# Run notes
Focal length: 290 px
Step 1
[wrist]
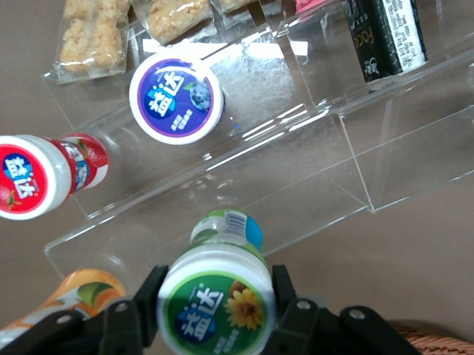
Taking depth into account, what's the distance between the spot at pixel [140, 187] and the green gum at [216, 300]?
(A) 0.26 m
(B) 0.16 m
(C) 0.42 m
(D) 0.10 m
A
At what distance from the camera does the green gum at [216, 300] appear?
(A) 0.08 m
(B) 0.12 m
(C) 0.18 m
B
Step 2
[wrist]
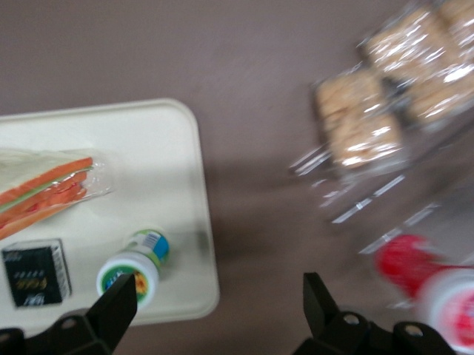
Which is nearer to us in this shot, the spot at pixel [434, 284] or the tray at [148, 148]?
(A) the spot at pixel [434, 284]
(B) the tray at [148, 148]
A
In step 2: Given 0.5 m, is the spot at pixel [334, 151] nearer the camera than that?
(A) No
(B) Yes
B
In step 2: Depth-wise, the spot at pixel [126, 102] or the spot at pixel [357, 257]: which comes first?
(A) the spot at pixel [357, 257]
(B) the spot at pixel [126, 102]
B
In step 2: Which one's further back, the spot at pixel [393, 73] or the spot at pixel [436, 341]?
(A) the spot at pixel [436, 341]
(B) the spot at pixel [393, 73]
B
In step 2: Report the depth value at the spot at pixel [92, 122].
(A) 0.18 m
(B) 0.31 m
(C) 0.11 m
B
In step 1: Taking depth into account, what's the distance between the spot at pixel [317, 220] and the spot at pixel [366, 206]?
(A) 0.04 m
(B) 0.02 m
A
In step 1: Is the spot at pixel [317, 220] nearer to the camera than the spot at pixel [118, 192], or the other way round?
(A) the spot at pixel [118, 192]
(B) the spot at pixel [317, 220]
B
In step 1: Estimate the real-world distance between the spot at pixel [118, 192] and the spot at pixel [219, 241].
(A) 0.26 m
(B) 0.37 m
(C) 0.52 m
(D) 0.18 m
A
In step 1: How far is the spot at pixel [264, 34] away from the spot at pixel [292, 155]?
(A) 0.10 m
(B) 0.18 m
B
